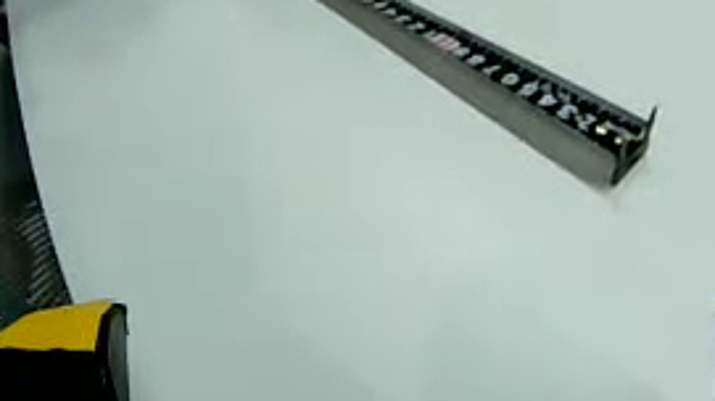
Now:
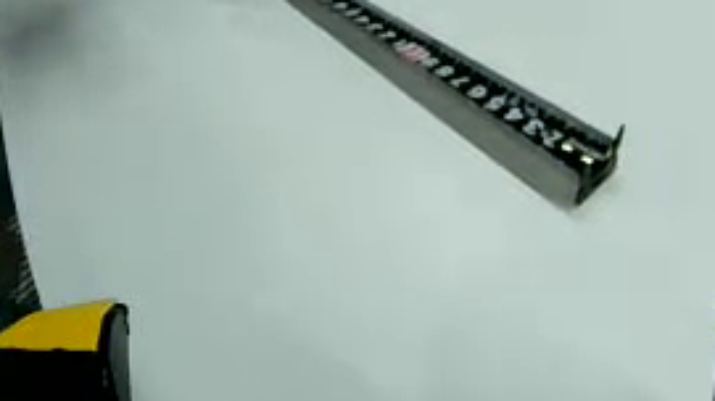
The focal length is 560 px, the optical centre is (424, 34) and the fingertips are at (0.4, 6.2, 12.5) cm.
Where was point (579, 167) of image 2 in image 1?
[613, 148]
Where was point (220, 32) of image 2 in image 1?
[243, 27]
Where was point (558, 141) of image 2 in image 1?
[591, 124]
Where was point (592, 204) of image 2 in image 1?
[627, 184]
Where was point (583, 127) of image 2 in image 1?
[616, 111]
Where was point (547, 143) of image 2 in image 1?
[581, 127]
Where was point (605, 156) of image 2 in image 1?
[638, 138]
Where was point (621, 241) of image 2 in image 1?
[655, 220]
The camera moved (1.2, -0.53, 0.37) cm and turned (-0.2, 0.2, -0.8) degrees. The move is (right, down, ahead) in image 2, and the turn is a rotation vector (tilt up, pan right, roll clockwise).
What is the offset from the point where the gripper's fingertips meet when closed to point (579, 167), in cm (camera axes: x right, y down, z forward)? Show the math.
Match in image 1: (613, 148)
Lens distortion: too large to triangulate
Depth by eye ≈ 18.2 cm
Right of the camera ≈ 5.3 cm
Down from the camera ≈ 4.5 cm
Offset = (right, down, depth) - fingertips = (5.3, 4.5, 18.2) - (0.4, 6.2, 12.5) = (4.9, -1.7, 5.7) cm
If I closed now, would that point be between the fingertips? no
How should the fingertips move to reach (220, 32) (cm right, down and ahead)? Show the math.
Match in image 1: (243, 27)
Lens distortion: too large to triangulate
Depth by eye ≈ 29.5 cm
Right of the camera ≈ -11.3 cm
Down from the camera ≈ -0.1 cm
Offset = (right, down, depth) - fingertips = (-11.3, -0.1, 29.5) - (0.4, 6.2, 12.5) = (-11.7, -6.3, 17.0) cm
If I closed now, would that point be between the fingertips? no
